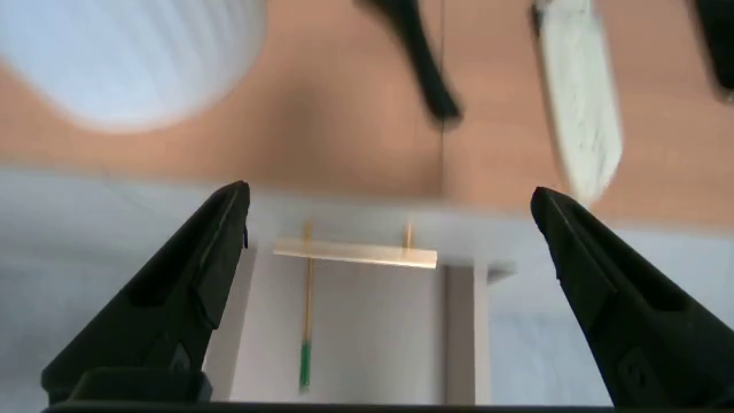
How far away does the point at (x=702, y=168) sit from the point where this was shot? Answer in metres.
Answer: Depth: 0.262m.
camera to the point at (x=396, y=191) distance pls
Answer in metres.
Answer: It's 0.237m away.
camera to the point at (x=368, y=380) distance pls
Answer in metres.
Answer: 0.557m or so.
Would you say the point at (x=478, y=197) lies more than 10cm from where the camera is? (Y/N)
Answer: Y
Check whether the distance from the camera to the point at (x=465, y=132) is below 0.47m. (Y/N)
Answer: Y
